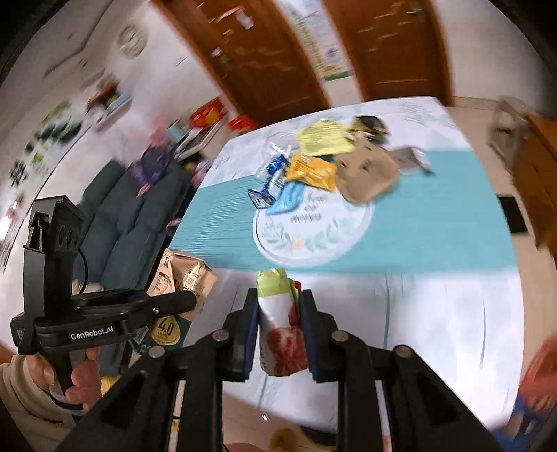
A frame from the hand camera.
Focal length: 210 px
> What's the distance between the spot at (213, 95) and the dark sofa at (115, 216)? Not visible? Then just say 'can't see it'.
151.8 centimeters
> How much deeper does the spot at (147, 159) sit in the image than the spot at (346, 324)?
140.6 centimeters
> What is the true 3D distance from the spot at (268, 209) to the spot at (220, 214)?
12.9 centimeters
